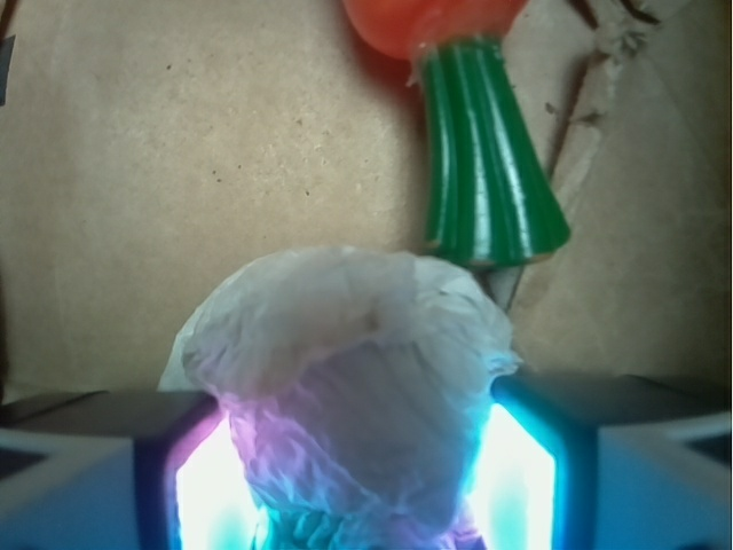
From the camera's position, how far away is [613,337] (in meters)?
0.072

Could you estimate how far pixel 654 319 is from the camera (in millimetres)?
72

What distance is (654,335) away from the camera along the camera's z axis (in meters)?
0.072

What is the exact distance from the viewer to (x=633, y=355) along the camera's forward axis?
0.072 m

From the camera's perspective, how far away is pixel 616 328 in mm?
72

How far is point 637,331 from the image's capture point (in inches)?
2.84
